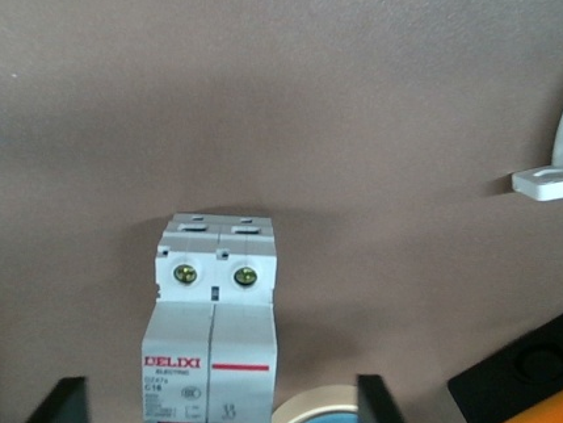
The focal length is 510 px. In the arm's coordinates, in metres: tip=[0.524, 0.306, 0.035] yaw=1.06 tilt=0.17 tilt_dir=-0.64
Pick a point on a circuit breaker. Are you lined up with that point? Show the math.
Circuit breaker: pixel (214, 340)
Spot straight below the gripper: (221, 389)
Error right in the image ≈ 0.001 m
Error up in the image ≈ 0.031 m
Image right, in the arm's axes = (cos(yaw), sin(yaw)) = (cos(1.06), sin(1.06)) = (0.489, 0.872)
Image up, in the arm's axes = (-sin(yaw), cos(yaw)) = (-0.872, 0.489)
Move = error right × image right + error up × image up = 0.001 × (0.489, 0.872) + 0.031 × (-0.872, 0.489) = (-0.027, 0.016) m
New position = tip + move = (0.524, 0.306) + (-0.027, 0.016) = (0.497, 0.322) m
Distance to move = √((-0.027)² + 0.016²) = 0.031 m
Lined up (within 0.02 m)? 0.031 ≥ 0.02, so no
